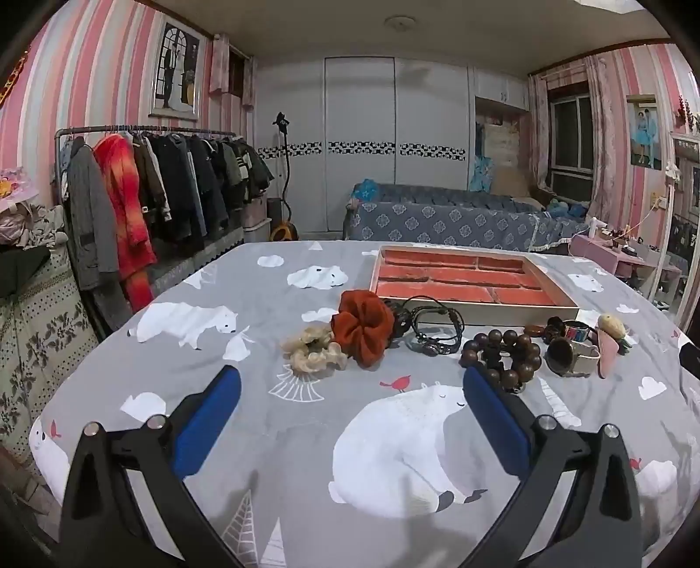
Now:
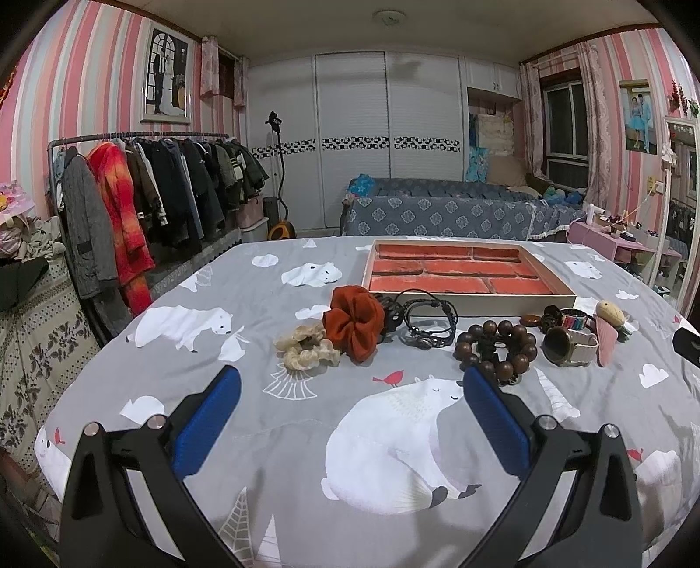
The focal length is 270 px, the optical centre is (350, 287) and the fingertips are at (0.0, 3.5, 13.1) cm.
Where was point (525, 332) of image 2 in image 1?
[530, 342]
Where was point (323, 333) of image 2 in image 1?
[331, 336]
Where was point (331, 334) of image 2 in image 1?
[340, 337]
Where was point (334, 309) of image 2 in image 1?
[342, 312]
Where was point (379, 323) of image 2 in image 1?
[388, 328]
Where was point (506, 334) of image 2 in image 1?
[511, 343]
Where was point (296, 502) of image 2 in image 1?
[302, 505]
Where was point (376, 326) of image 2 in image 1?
[385, 331]
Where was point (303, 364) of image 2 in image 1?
[311, 366]
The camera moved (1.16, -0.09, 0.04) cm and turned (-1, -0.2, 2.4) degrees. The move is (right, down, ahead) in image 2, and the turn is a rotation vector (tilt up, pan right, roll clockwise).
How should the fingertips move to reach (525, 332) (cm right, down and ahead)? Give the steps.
In image 1: (530, 342)
Lens distortion: too large to triangulate
Depth ≈ 25.5 cm
Right of the camera ≈ 19.7 cm
Down from the camera ≈ 5.1 cm
Offset = (right, down, depth) - fingertips = (19.7, 5.1, 25.5) - (0.0, 3.5, 13.1) = (19.7, 1.6, 12.4) cm
Between the fingers? no
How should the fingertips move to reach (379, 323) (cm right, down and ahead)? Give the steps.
In image 1: (388, 328)
Lens distortion: too large to triangulate
Depth ≈ 26.2 cm
Right of the camera = (x - centre x) * depth / focal length = (379 - 350) * 26.2 / 270 = 2.8 cm
Down from the camera = (y - centre y) * depth / focal length = (323 - 287) * 26.2 / 270 = 3.5 cm
Offset = (right, down, depth) - fingertips = (2.8, 3.5, 26.2) - (0.0, 3.5, 13.1) = (2.8, 0.0, 13.1) cm
Between the fingers? no
